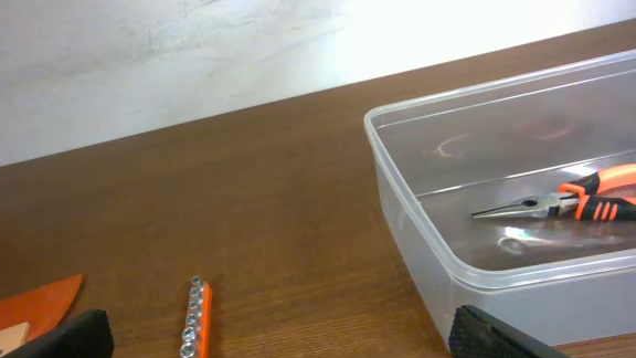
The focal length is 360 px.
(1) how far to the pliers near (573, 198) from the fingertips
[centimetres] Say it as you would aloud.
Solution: thirty-one centimetres
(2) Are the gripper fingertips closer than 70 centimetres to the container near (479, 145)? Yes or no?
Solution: yes
